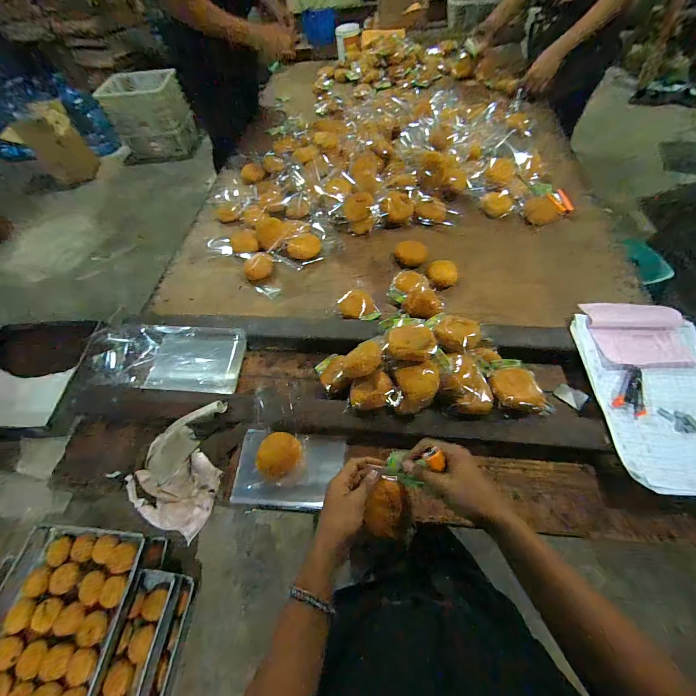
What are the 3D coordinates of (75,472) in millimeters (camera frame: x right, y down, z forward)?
(-1046, 478, 1261)

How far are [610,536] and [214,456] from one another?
2.091 feet

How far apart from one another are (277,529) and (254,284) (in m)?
0.927

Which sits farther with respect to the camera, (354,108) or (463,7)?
(463,7)

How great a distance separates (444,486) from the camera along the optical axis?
1.312 feet

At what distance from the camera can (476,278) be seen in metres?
0.801

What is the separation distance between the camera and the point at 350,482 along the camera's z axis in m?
0.436

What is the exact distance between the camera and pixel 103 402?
0.645m

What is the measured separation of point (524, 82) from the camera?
1.178m

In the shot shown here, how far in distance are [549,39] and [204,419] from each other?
5.596ft

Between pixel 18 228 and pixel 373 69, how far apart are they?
2296mm

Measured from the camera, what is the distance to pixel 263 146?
56.50 inches

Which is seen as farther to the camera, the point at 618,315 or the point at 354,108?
the point at 354,108

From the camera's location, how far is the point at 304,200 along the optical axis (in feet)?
2.957

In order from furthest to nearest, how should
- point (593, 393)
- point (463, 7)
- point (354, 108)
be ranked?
1. point (463, 7)
2. point (354, 108)
3. point (593, 393)

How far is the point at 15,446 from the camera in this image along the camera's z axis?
1535 mm

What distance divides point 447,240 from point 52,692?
1.574 metres

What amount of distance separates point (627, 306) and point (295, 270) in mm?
727

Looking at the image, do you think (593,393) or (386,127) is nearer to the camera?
(593,393)

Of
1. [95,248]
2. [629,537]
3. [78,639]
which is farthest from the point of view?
[95,248]

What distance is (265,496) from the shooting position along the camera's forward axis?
558mm

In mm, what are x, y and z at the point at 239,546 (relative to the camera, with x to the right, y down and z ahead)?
(-394, 719, 1192)

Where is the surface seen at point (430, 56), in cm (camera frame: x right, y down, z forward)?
(35.8, -126.5, 142.5)
